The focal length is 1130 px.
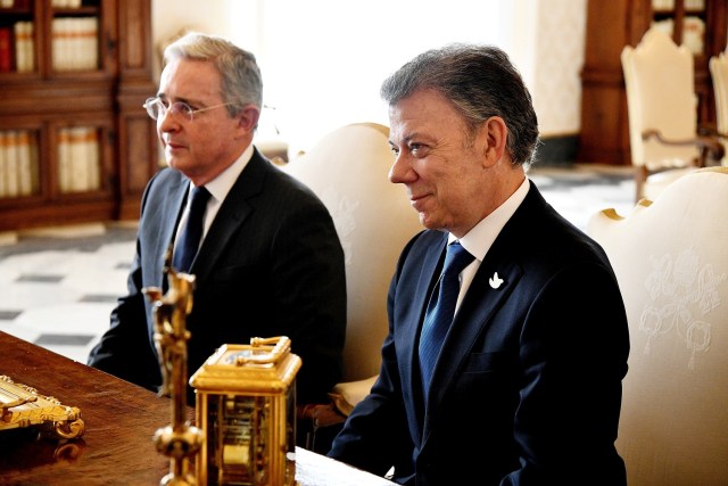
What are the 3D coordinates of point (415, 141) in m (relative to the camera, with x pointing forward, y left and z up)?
(1.89, -0.09, 0.17)

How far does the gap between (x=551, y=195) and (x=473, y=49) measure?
24.0ft

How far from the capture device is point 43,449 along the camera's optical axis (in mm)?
1709

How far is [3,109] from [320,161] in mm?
4676

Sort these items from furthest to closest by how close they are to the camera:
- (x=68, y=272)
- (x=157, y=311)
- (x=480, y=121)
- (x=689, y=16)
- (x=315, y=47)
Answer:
(x=689, y=16), (x=315, y=47), (x=68, y=272), (x=480, y=121), (x=157, y=311)

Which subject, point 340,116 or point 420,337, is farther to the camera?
point 340,116

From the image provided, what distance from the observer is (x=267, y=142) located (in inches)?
185

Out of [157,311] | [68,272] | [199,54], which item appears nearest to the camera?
[157,311]

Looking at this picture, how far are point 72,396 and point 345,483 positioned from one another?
584 millimetres

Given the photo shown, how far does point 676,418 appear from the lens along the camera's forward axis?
6.54 feet

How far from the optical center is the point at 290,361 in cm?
147

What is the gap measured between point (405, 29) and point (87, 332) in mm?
5051

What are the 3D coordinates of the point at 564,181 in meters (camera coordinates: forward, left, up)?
(9.72, -1.73, 0.53)

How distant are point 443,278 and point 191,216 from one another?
970 millimetres

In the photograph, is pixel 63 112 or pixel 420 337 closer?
pixel 420 337

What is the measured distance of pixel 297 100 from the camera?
8.79 m

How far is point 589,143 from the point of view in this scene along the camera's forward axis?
10.9 meters

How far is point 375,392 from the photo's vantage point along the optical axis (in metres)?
2.17

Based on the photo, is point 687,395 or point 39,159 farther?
point 39,159

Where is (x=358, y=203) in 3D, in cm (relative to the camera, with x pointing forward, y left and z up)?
(279, 1, 10)

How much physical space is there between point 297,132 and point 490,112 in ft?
23.0

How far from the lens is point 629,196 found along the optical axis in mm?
9008

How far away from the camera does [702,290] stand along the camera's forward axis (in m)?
1.99
